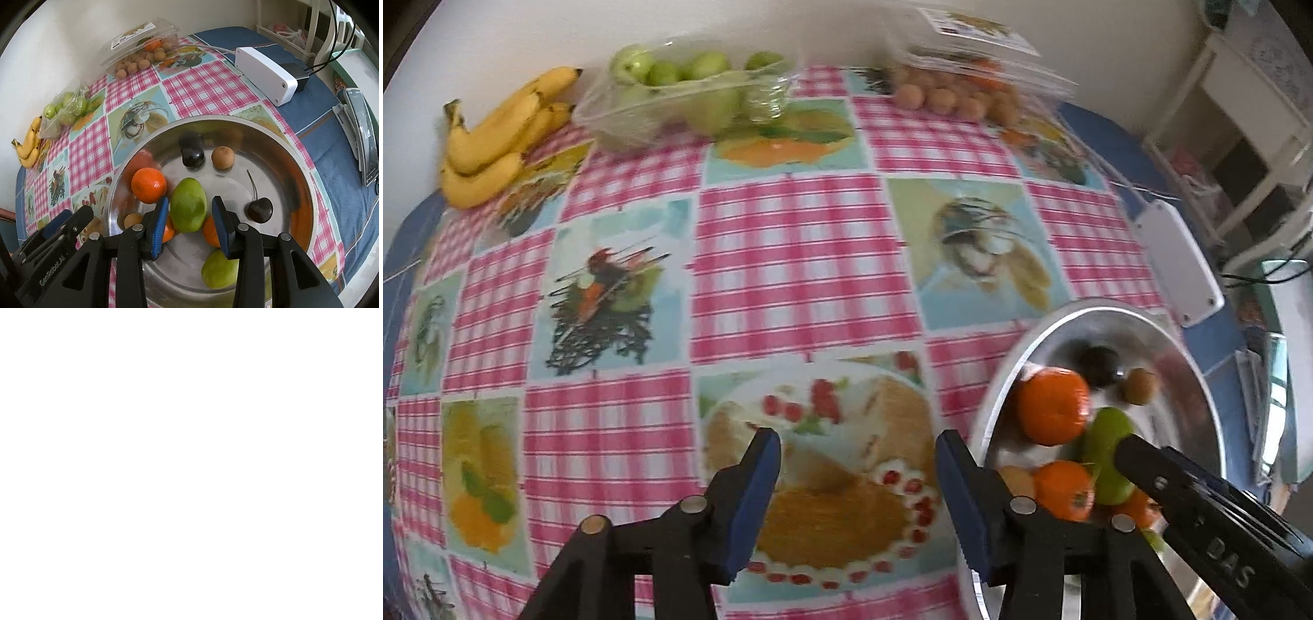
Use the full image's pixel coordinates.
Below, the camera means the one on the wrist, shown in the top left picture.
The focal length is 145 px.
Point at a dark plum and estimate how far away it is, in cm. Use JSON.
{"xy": [192, 155], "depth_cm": 15.6}
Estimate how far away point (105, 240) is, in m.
0.07
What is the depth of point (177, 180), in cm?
17.0
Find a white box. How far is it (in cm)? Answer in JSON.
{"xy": [265, 71], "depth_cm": 15.5}
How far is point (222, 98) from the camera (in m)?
0.20
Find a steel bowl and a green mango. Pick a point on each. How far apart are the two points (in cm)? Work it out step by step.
Steel bowl: at (305, 175), depth ≈ 11.0 cm
Green mango: at (188, 204), depth ≈ 12.8 cm
Offset across the image ≈ 12.0 cm
Depth offset = 12.8 - 11.0 = 1.8 cm
Straight-line distance = √(offset across the image² + depth offset²) = √(12.0² + 1.8²) = 12.1 cm
